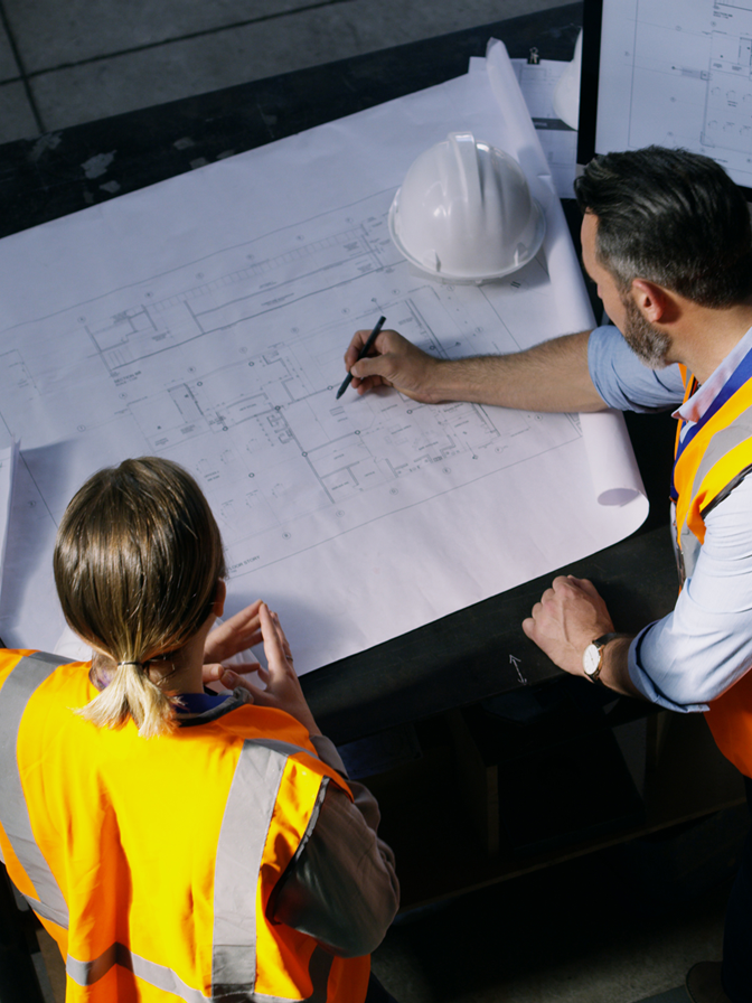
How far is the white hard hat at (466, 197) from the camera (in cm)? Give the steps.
Edges: (388, 212), (542, 212)
Real span: about 25.2 cm
Span in the image = 542 - 388 = 154 px
Focal length: about 1300 px
Depth = focal length * real span / span in the image = 1300 * 25.2 / 154 = 212.7 cm
